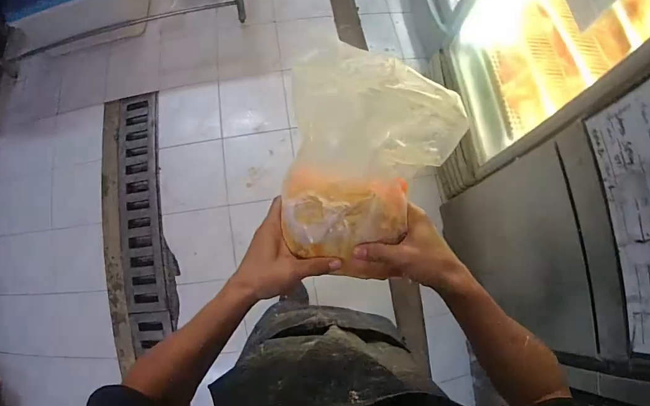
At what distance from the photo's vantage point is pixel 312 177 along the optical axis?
0.385 metres

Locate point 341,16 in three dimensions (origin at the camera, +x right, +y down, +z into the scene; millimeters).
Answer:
(80, -923, 1735)

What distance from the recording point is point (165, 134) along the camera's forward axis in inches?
59.71

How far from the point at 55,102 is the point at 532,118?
1983 millimetres

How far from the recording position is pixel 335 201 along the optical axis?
39.4 cm

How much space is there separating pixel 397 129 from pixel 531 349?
0.304 metres

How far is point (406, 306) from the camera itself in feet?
4.520

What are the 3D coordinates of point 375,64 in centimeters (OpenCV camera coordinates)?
(4.8, -13.3, 34.9)

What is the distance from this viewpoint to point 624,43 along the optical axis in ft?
2.107

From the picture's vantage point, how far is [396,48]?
1.681m

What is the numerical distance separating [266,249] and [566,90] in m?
0.977

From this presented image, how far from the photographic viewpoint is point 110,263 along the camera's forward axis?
1.415m

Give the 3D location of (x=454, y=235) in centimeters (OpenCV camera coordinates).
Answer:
(46.7, 12.1, 132.3)

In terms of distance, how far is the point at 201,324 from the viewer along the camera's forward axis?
400 millimetres

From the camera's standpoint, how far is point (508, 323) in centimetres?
38.2
